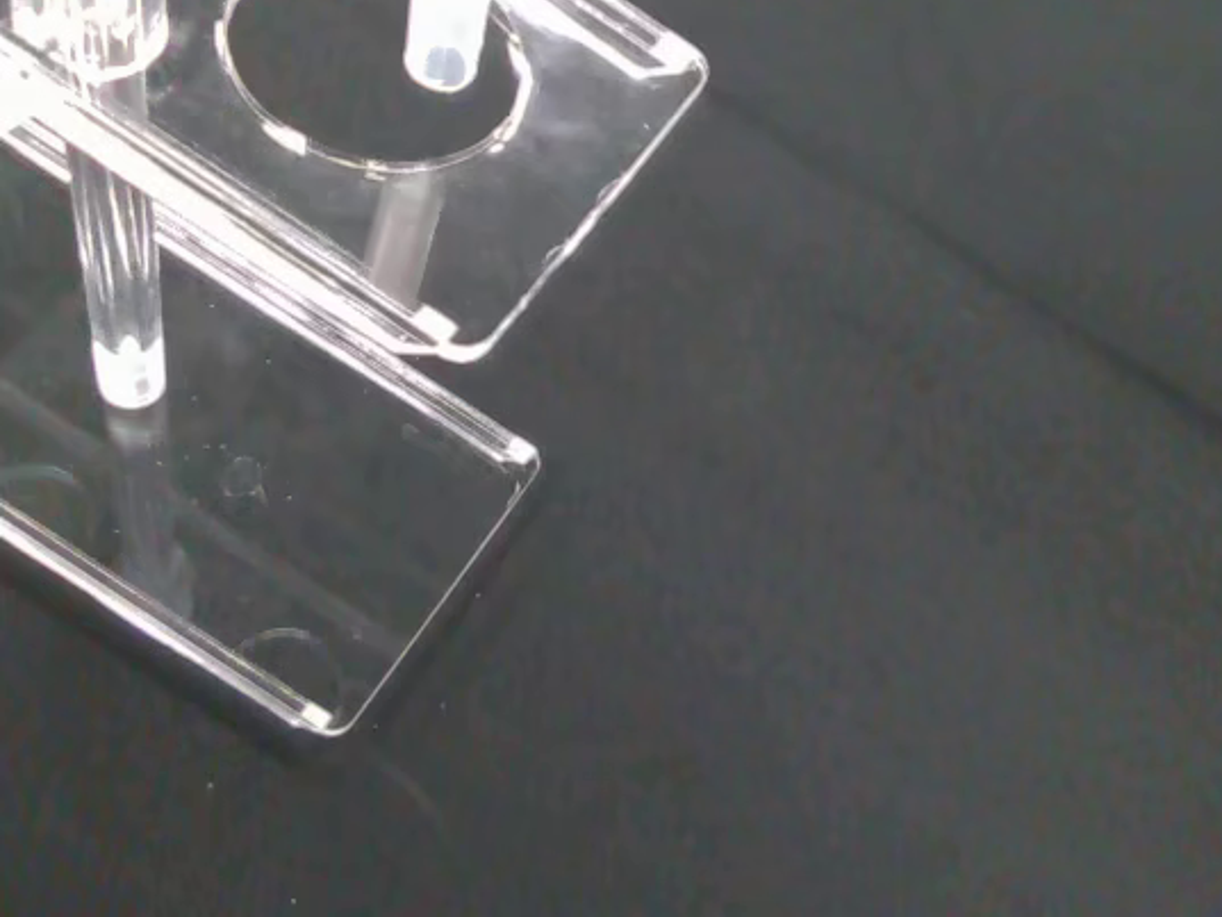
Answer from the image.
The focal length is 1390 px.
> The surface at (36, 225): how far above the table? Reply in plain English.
Its height is 0.0cm.
